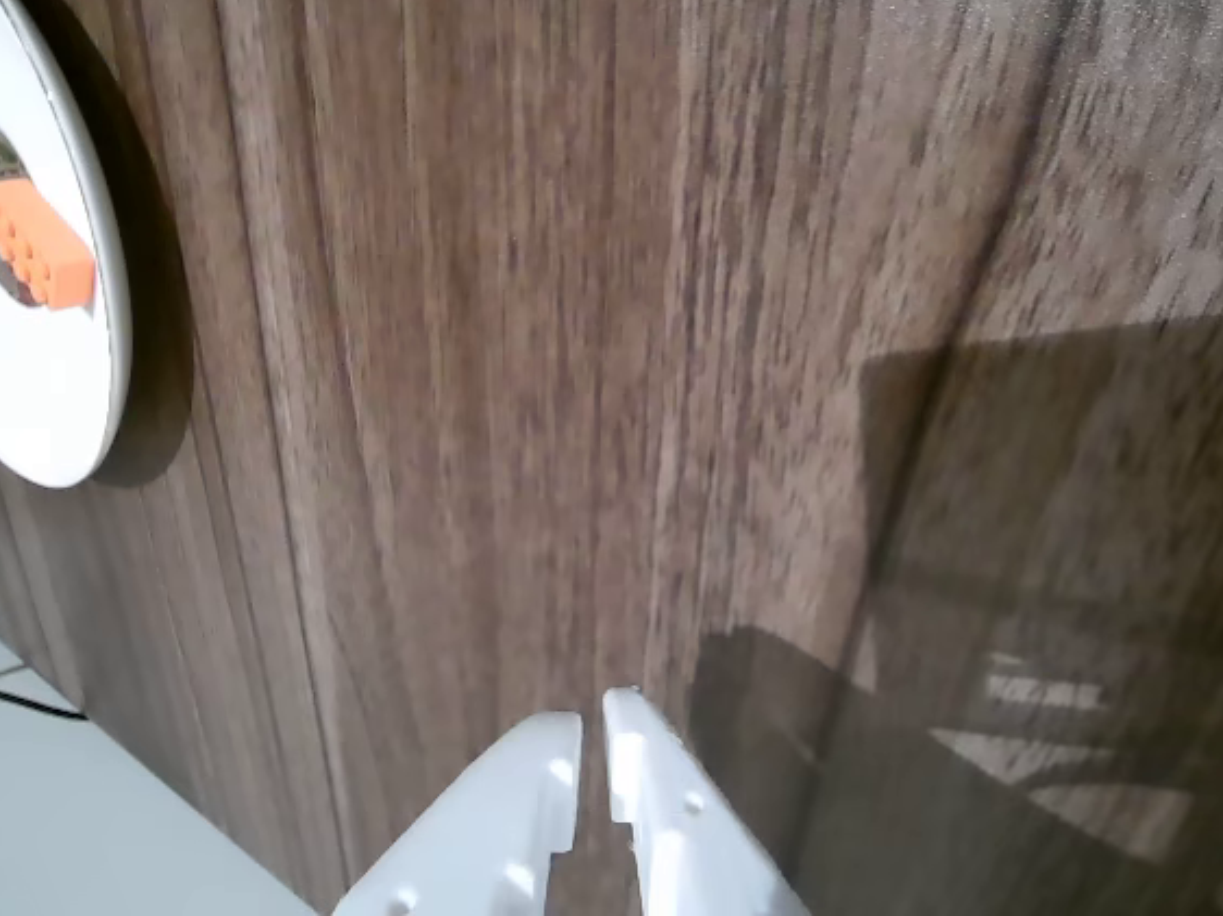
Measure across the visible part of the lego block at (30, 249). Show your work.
True size ≈ 1.9 cm
Opposite edges: (12, 264), (64, 222)
Apparent size = sqrt((64 - 12)^2 + (264 - 222)^2) = 67 px
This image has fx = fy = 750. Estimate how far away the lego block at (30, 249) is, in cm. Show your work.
Depth = focal length * true size / apparent size = 750 * 1.9 / 67 = 21.3 cm
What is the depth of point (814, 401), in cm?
11.1
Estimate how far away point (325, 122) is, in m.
0.15
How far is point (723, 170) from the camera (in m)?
0.11
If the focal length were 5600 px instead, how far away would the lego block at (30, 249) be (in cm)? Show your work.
Depth = focal length * true size / apparent size = 5600 * 1.9 / 67 = 158.8 cm
